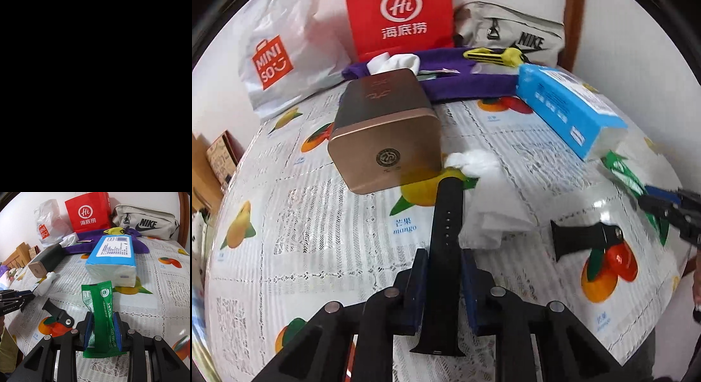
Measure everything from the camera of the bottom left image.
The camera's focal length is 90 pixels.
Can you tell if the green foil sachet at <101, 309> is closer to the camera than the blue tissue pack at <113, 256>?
Yes.
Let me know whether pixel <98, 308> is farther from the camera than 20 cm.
No.
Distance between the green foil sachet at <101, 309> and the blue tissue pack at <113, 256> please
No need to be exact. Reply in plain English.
The 3D distance between the green foil sachet at <101, 309> and the blue tissue pack at <113, 256> comes to 9 cm.
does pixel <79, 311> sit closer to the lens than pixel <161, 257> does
Yes.
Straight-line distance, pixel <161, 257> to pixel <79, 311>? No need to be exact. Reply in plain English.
The actual distance between pixel <161, 257> and pixel <79, 311> is close to 28 cm.
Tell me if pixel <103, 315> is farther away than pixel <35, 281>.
No.
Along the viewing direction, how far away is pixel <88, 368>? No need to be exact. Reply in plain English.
From the viewpoint of this photo, pixel <88, 368> is 9 cm away.
